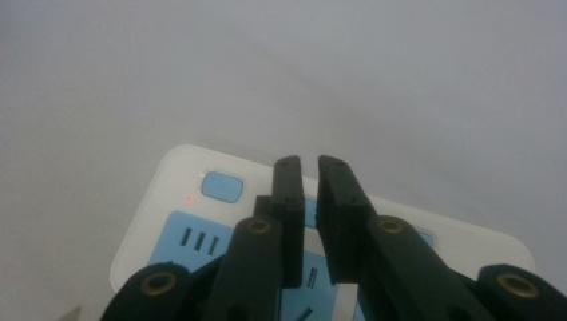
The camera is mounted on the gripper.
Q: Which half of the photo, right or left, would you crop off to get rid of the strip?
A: left
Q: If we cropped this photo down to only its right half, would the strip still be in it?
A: no
